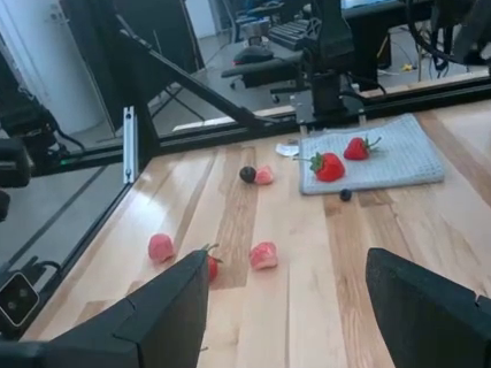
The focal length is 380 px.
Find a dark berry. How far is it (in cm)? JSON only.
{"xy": [247, 173], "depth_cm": 55.7}
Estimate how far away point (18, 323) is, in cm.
37.5
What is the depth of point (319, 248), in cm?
40.0
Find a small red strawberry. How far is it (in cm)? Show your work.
Position in the image: (327, 166)
Endpoints: (319, 153), (335, 179)
Size in pixels = √((335 − 319)² + (179 − 153)²) = 31 px
Actual size ≈ 4.1 cm
Distance from the camera = focal length × actual size ÷ size in pixels = 380 × 4.1 ÷ 31 = 50.3 cm
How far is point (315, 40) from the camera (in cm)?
61.4
